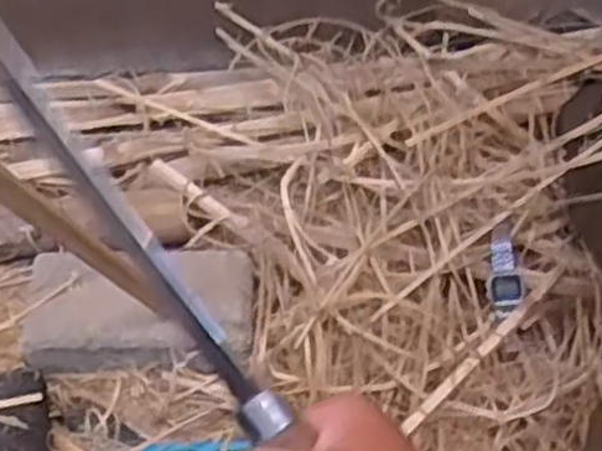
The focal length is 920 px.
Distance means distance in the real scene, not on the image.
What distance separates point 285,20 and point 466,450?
1.541 feet

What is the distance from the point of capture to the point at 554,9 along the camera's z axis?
3.158ft

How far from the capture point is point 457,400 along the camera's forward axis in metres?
0.772

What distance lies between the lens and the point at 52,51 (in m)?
1.023

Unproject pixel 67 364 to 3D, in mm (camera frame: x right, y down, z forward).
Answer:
(-213, 127, 827)

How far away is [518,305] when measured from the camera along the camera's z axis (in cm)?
80.5

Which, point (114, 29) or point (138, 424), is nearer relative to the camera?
point (138, 424)

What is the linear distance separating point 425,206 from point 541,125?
0.541 feet

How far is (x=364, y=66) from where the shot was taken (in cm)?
95.9

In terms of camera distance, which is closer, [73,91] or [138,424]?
[138,424]

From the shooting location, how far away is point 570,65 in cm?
88.6

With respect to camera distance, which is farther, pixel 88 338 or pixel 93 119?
pixel 93 119

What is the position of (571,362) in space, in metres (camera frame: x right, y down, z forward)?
(0.240, 0.122, 0.812)

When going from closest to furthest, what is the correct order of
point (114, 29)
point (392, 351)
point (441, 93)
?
point (392, 351) → point (441, 93) → point (114, 29)

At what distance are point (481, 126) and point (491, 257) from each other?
0.161 metres

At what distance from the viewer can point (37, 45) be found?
1016mm

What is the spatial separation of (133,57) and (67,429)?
410 mm

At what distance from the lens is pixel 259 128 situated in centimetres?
95.3

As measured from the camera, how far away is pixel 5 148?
3.275 feet

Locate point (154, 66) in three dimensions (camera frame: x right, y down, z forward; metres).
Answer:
(-0.159, -0.171, 1.005)

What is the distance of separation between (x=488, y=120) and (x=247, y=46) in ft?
0.850

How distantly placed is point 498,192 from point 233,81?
309 millimetres

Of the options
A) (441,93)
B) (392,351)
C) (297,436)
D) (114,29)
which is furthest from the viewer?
(114,29)
